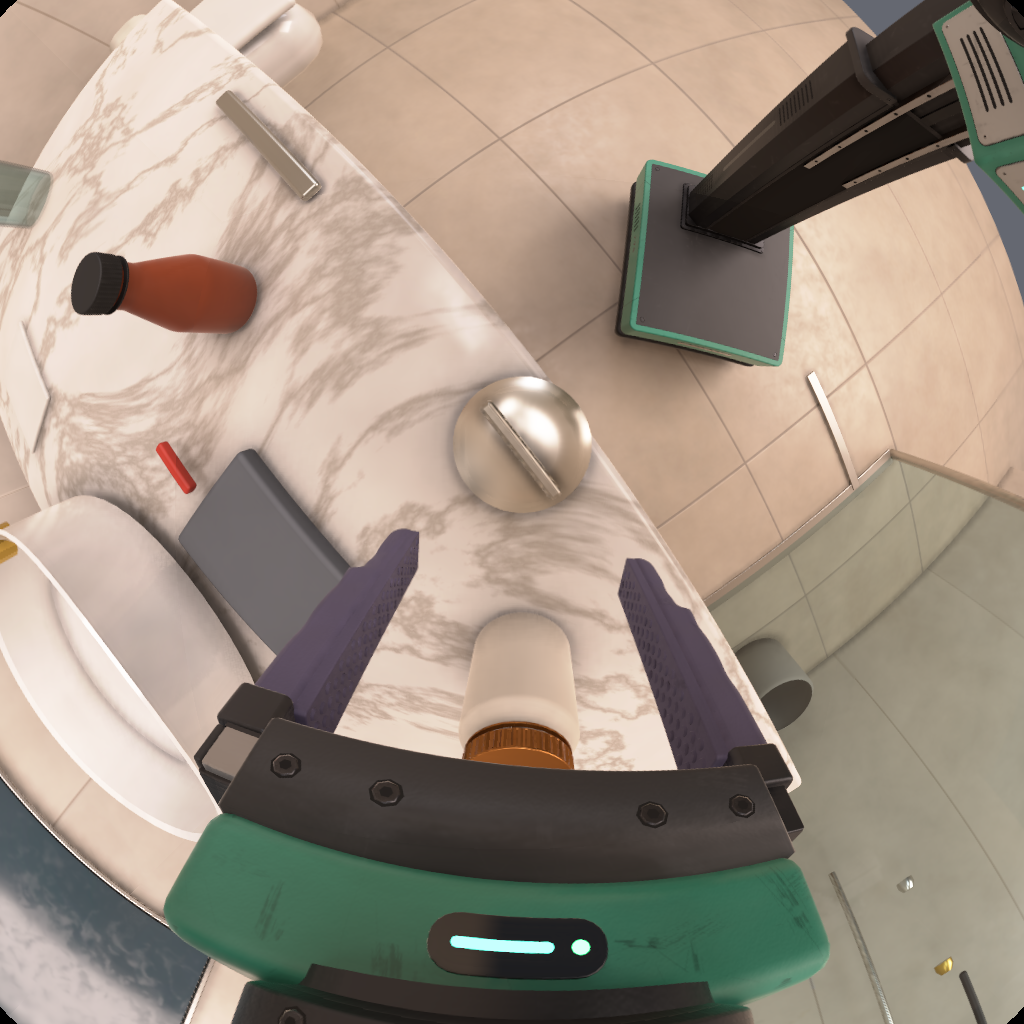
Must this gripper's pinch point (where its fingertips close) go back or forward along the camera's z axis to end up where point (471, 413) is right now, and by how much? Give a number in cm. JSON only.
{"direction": "forward", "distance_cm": 9.1}

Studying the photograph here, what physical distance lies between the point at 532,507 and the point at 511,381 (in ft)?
0.27

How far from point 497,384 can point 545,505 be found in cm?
8.3

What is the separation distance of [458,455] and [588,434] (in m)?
0.08

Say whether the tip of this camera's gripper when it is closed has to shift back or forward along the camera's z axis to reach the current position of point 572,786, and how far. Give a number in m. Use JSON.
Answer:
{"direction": "back", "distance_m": 0.114}

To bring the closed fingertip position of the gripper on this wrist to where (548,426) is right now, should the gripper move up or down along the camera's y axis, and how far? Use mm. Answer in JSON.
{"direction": "up", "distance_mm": 72}

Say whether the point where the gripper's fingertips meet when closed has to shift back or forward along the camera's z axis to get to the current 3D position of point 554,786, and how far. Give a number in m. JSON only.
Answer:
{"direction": "back", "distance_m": 0.115}

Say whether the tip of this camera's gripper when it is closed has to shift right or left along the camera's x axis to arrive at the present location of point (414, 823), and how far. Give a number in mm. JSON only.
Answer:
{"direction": "left", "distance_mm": 16}

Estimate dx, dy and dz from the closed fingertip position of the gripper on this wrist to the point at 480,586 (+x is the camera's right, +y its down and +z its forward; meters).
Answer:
(-0.027, 0.035, 0.149)

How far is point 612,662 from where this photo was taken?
334 mm

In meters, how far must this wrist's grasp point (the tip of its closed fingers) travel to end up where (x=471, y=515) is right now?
0.14

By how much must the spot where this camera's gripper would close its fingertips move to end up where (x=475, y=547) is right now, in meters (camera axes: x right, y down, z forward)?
(-0.030, 0.005, 0.139)

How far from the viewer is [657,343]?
97.9 centimetres

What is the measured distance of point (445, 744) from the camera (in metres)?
0.38

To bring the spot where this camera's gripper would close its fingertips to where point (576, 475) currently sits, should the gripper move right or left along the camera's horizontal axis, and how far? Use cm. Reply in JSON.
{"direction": "right", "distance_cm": 3.7}

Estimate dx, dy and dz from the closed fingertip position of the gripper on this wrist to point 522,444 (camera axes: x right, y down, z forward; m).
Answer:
(0.003, -0.060, 0.082)

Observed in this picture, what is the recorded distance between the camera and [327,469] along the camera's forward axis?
292 mm

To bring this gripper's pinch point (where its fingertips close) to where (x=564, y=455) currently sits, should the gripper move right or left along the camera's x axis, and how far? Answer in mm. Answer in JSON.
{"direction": "right", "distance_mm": 29}

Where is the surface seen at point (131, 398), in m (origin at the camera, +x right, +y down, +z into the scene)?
(-0.352, -0.105, 0.277)

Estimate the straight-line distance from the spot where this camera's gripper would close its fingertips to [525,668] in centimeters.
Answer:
11.5
